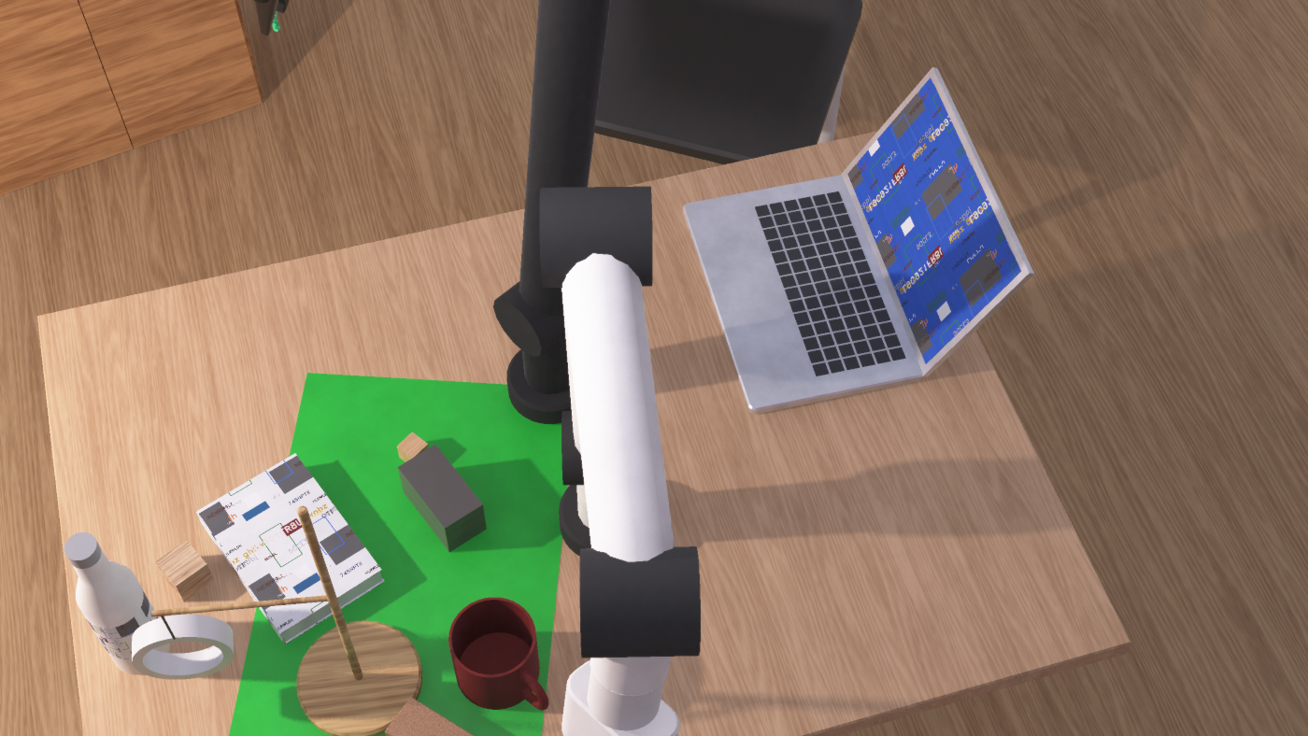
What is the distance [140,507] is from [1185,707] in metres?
1.57

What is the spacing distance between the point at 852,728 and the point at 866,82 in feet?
5.83

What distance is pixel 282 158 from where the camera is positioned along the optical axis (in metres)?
3.07

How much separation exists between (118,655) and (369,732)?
0.27 metres

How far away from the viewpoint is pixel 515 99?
3.16 metres

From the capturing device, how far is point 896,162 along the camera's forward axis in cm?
200.0

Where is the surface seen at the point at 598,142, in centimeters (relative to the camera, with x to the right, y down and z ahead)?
(-10.6, -42.8, 310.3)

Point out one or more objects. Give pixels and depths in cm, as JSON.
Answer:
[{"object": "bottle", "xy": [109, 599], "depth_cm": 158.4}, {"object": "laptop", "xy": [860, 262], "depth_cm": 200.9}]

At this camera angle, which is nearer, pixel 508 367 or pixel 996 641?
pixel 996 641

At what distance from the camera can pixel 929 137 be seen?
1.95 metres

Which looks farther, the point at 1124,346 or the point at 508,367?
the point at 1124,346

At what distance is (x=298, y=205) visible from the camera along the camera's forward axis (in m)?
3.01

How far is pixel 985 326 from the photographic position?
2.88 metres

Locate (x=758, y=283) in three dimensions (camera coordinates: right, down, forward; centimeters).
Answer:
(12.7, -10.3, 199.0)

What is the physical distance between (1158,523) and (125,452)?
163.9cm

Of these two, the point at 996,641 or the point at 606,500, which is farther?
the point at 996,641

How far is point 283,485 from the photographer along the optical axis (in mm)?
1806

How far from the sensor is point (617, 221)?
1.20 m
